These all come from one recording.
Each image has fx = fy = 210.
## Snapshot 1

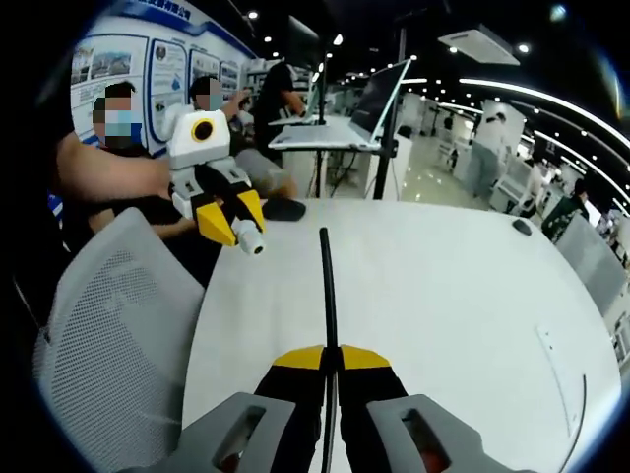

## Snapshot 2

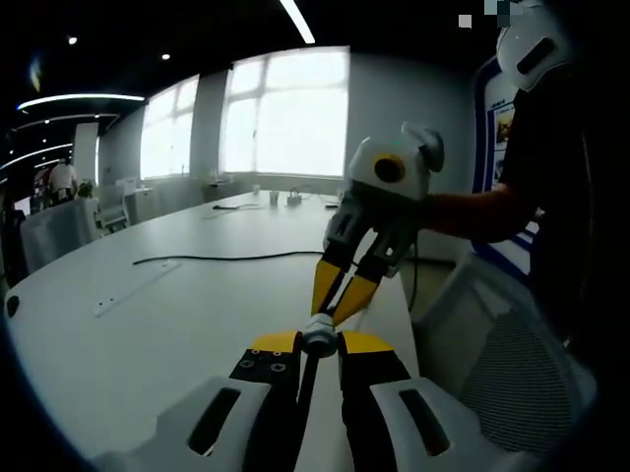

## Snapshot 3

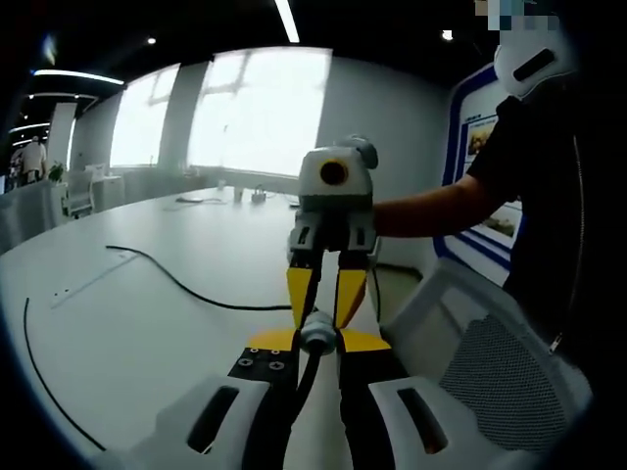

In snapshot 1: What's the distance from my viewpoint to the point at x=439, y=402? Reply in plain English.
6.4 inches or so.
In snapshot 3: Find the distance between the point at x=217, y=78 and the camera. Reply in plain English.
80.8 inches.
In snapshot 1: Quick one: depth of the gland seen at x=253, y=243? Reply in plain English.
It's about 6.1 inches away.
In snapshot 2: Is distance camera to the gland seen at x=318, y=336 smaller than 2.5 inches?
Nope.
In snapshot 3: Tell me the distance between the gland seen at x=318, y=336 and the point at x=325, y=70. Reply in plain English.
Close to 110.5 inches.
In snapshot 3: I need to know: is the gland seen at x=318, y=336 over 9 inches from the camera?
Nope.
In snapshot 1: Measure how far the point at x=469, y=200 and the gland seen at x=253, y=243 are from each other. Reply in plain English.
It comes to 143.6 inches.
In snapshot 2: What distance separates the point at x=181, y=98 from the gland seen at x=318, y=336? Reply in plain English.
Approximately 169.8 inches.
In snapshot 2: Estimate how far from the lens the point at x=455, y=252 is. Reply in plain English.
The point at x=455, y=252 sits about 90.1 inches away.
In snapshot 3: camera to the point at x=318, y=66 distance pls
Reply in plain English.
About 76.8 inches.
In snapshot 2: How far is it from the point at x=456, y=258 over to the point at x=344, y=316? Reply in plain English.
About 110.7 inches.
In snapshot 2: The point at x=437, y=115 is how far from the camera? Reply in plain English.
Roughly 71.6 inches.
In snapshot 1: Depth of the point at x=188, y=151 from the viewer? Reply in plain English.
7.1 inches, roughly.
